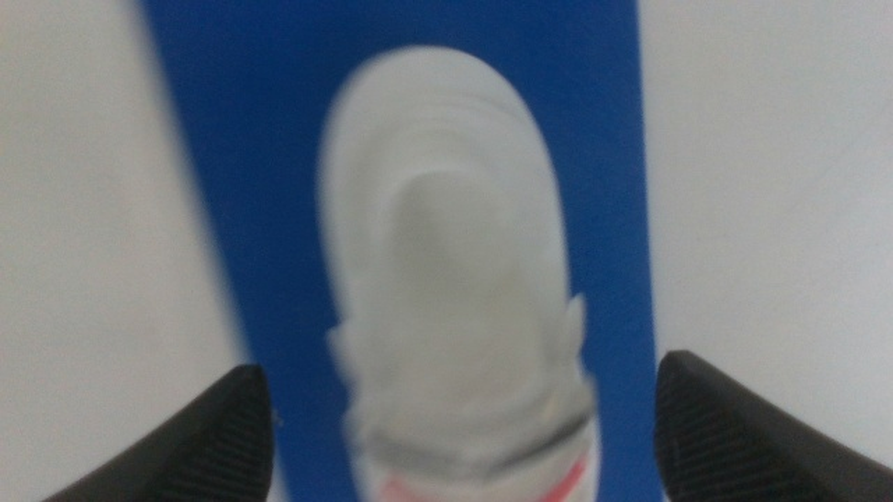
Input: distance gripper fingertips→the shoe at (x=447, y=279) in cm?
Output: Around 4 centimetres, I'd say.
